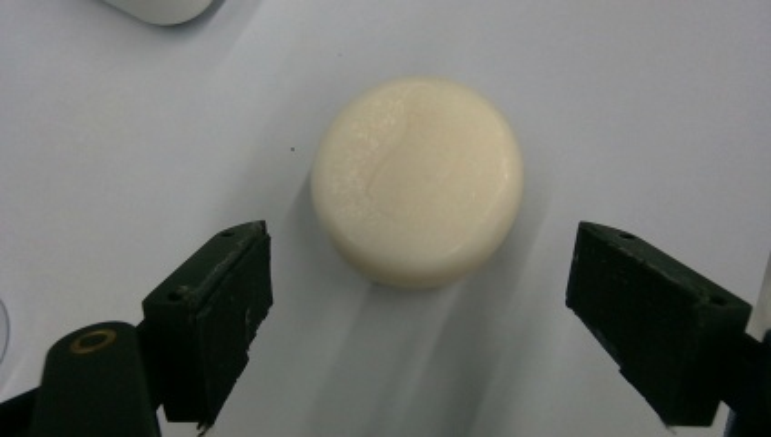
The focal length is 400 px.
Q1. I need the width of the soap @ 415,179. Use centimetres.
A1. 6.2 cm

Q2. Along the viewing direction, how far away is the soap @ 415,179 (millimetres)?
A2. 114 mm

